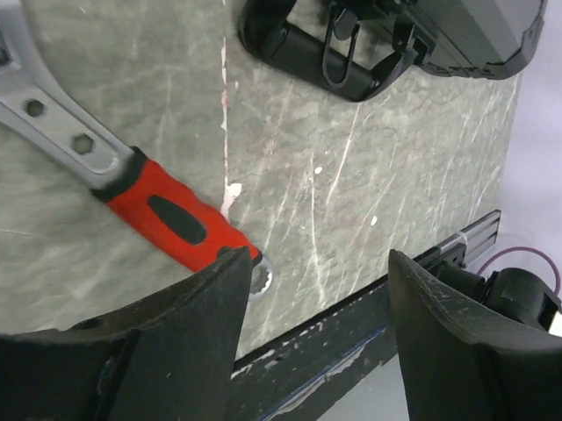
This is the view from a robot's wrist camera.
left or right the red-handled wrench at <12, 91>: left
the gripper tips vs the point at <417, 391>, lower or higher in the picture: higher
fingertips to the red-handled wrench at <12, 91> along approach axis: 4 centimetres
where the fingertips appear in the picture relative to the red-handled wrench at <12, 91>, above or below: below
